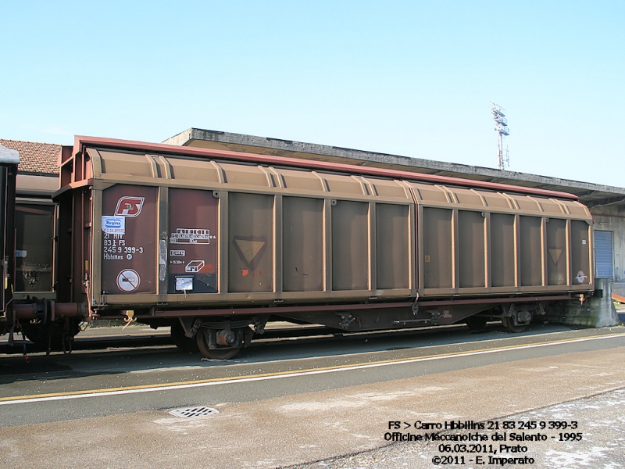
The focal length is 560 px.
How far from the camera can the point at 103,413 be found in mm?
5820

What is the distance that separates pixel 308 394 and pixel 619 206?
25.9 metres

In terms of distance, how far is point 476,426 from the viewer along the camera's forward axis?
17.3ft

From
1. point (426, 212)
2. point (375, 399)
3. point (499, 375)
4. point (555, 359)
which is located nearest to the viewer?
point (375, 399)

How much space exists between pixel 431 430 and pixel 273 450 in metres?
1.54

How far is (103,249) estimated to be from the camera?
8258 mm

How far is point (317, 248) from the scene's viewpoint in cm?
1003

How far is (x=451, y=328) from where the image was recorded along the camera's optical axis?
1442 centimetres

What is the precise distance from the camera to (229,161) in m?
9.67

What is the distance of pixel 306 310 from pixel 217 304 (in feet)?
5.61

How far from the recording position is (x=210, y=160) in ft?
31.2

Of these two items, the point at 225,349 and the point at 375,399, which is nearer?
the point at 375,399

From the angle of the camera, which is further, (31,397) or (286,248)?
(286,248)

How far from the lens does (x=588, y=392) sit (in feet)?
22.1

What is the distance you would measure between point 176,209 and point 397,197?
445 centimetres

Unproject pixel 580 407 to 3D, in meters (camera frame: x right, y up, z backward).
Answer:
(2.88, -1.86, -6.01)

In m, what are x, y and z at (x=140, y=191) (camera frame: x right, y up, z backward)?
(-2.63, 0.66, -8.54)

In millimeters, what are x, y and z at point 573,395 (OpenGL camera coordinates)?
(3042, -1884, -6523)

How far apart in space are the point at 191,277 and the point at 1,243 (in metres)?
2.69

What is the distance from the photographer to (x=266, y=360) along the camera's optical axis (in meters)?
9.34

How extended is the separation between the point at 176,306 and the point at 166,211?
1487mm

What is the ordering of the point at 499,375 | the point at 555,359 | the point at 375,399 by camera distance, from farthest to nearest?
the point at 555,359 → the point at 499,375 → the point at 375,399

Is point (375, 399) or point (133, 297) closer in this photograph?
point (375, 399)
